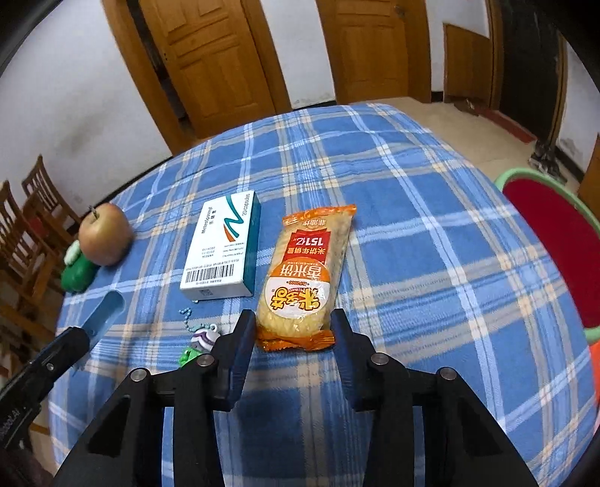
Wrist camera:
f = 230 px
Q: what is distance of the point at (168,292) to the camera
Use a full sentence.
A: By my estimate, the point at (168,292) is 166 millimetres from the camera.
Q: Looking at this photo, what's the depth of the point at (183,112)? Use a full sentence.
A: From where the picture was taken, the point at (183,112) is about 1699 millimetres away.
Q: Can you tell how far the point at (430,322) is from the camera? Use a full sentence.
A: Looking through the camera, the point at (430,322) is about 112 millimetres away.
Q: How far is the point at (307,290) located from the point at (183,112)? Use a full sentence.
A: distance from the point at (307,290) to the point at (183,112) is roughly 2347 millimetres
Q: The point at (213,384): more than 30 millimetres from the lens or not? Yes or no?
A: Yes
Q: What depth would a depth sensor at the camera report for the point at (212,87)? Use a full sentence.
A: The point at (212,87) is at a depth of 1439 millimetres.
